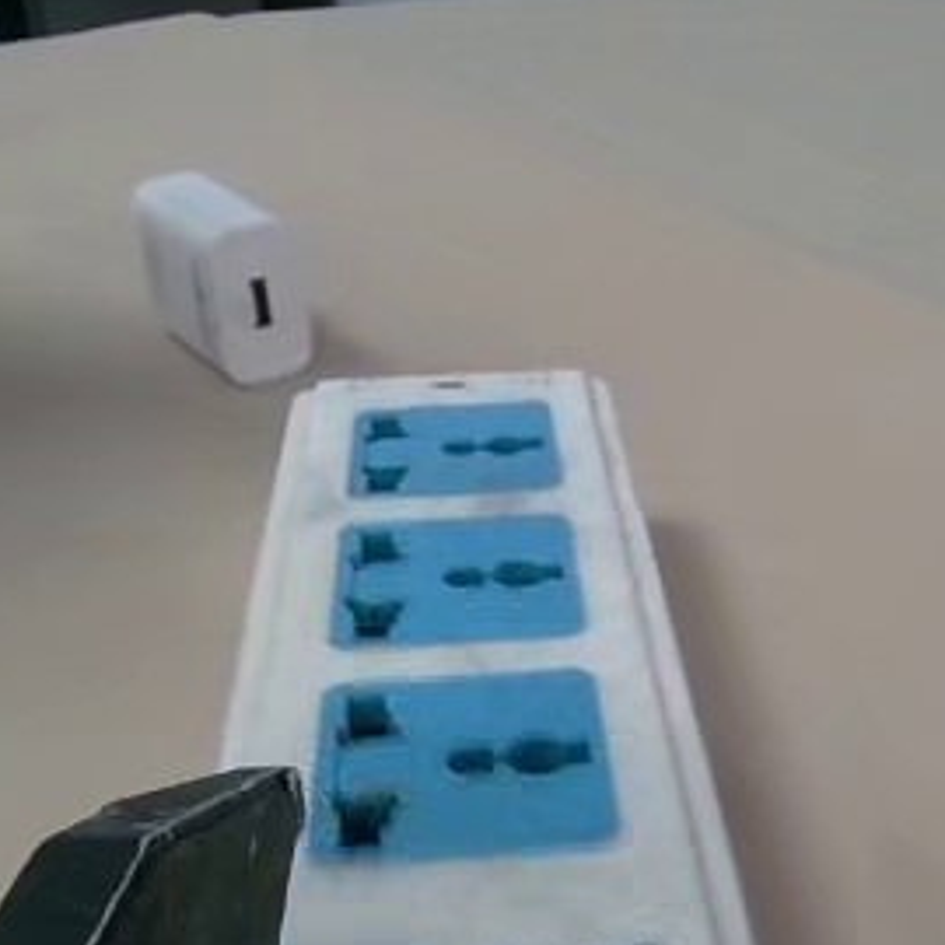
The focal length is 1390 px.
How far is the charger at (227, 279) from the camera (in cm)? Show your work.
True size ≈ 4.9 cm
Edges: (205, 176), (251, 384)
Size in the image = √((251 − 205)² + (384 − 176)²) = 213 px
Distance = focal length × true size / size in the image = 1390 × 4.9 / 213 = 32.0 cm
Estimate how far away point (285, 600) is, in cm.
19.3
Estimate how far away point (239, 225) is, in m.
0.31
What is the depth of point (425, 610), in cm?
19.0
